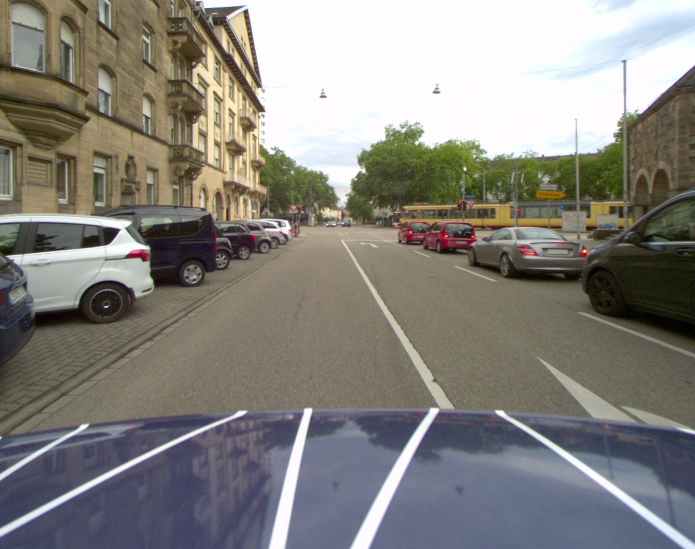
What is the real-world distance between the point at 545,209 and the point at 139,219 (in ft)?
161

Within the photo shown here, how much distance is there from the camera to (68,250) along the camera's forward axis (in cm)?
477

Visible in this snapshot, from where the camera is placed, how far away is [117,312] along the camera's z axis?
5242 mm

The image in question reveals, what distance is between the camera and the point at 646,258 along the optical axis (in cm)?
535

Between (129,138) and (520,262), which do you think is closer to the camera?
(520,262)

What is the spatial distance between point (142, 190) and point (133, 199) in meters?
0.61

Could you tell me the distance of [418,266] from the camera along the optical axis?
44.3 ft

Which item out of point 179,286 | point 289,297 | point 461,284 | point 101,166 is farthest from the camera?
point 101,166

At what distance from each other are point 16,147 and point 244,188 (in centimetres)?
2552

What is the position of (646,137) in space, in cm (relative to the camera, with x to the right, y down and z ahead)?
(1535, -722, 2032)

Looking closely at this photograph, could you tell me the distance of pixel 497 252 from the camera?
1022cm

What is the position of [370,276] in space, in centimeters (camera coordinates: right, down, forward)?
(59, 1, 1134)

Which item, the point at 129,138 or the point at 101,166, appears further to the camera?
the point at 129,138

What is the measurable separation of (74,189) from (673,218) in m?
15.7

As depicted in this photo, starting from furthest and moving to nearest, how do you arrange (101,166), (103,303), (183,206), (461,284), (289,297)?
(183,206)
(101,166)
(461,284)
(289,297)
(103,303)

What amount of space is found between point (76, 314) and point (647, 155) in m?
25.6

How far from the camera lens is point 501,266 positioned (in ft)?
33.7

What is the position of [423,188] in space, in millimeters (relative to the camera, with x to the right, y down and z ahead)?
(15093, -17637, 76380)

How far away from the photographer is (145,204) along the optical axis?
56.2 ft

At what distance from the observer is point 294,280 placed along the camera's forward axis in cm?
1048

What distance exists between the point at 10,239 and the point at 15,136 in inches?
318

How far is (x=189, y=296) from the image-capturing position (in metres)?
7.95

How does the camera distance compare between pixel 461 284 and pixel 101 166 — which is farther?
pixel 101 166
